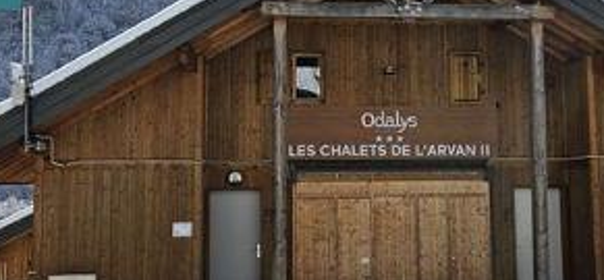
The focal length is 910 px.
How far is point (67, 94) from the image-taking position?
43.0 ft

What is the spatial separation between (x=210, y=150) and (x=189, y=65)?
5.05 ft

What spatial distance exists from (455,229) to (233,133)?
4032mm

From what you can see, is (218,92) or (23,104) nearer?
(23,104)

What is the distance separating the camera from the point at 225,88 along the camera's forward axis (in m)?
15.2

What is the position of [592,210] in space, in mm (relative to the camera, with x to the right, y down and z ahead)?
(4789, 1163, 14887)

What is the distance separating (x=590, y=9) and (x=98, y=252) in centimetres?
848

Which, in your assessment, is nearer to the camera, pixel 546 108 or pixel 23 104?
pixel 23 104

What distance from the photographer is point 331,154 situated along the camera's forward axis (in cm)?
1500

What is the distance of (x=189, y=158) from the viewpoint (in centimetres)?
1449

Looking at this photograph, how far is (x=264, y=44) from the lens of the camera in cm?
1536

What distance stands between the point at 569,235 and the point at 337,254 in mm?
4227

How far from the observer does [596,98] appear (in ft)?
49.8

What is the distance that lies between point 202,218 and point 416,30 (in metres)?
4.85

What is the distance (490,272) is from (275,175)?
14.3 ft

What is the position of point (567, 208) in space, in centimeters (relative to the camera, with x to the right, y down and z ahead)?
(468, 121, 1593)

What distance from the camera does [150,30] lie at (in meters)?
13.1

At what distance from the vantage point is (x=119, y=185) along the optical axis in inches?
564

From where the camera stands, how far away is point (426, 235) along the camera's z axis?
15.1 metres

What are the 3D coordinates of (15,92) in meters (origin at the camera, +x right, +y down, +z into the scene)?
(-4.00, -0.67, 12.88)
